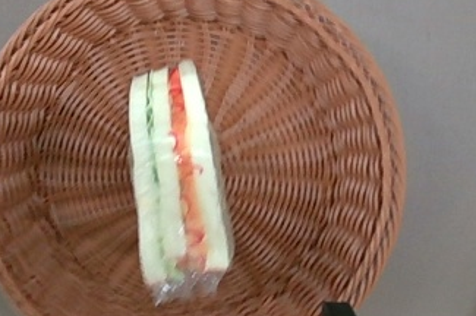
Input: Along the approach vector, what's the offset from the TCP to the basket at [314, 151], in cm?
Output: 25.3 cm
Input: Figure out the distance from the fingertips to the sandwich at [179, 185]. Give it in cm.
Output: 16.8 cm
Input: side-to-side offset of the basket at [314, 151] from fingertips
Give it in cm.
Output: 9.7 cm to the right
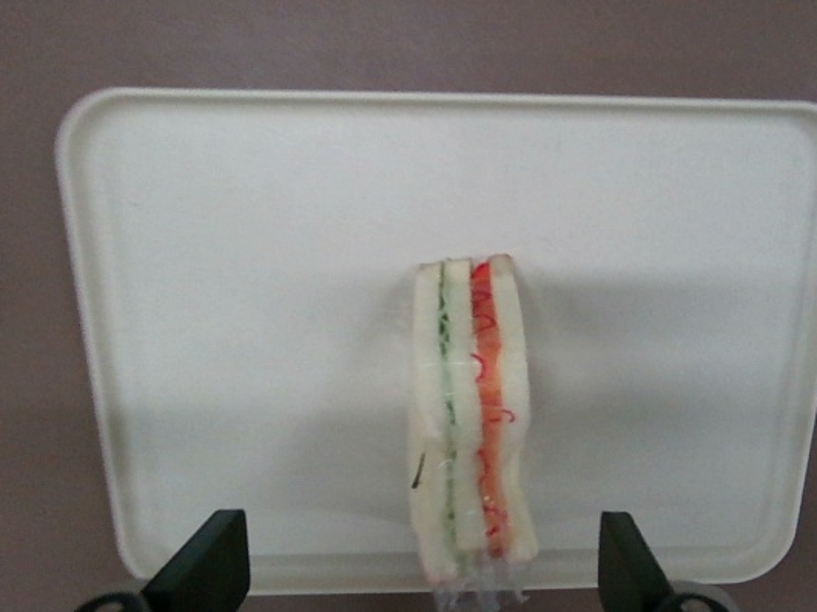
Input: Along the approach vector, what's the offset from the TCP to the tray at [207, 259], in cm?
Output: 14.5 cm
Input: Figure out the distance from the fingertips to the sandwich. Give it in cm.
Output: 8.6 cm
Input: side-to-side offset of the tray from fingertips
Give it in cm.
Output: 11.9 cm to the left
